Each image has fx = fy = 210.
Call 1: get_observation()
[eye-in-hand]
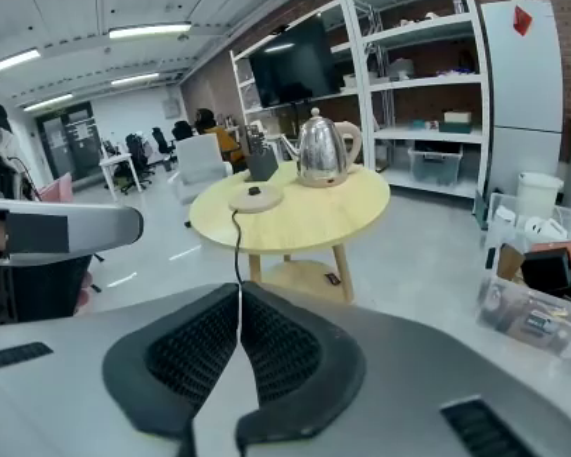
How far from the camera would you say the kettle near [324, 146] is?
0.57 m
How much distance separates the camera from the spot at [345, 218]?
0.47 m
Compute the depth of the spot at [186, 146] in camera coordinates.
1.88 m
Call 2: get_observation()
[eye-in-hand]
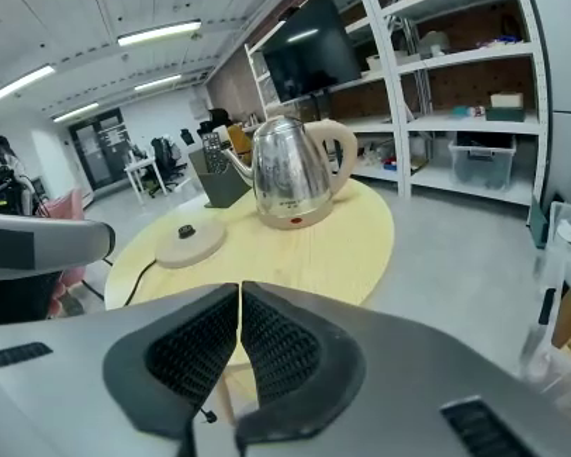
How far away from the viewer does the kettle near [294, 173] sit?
0.35 m
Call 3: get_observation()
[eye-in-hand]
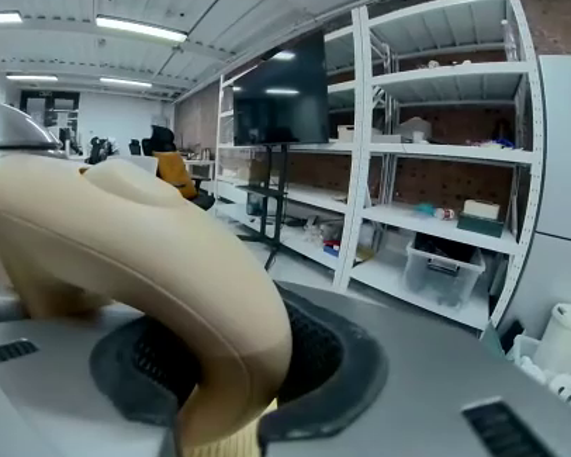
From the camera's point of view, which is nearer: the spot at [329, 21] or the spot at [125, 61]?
the spot at [329, 21]
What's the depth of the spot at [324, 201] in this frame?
1.60 m
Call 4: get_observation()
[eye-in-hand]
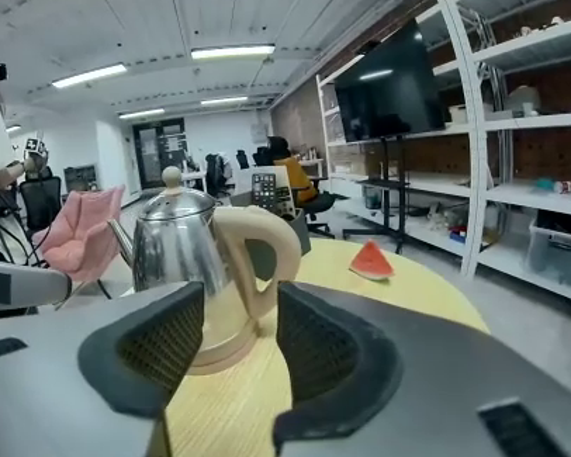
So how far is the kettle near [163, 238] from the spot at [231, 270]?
0.08 m
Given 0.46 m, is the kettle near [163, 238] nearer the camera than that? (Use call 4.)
yes
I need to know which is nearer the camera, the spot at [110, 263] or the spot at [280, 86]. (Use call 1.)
the spot at [110, 263]
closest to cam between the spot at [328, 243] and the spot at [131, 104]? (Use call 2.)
the spot at [328, 243]
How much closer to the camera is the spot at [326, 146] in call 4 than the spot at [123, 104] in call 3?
0.93 m
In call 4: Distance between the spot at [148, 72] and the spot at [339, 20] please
3.33 m
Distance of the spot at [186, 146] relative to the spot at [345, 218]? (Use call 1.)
1.97 m
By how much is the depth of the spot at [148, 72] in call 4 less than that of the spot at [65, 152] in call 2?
0.92 m
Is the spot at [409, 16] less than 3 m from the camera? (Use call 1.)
yes
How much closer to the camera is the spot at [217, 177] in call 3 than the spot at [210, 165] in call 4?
1.55 m
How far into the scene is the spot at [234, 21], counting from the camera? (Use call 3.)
2.08 m
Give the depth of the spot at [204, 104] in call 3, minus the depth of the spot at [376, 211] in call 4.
1.58 m
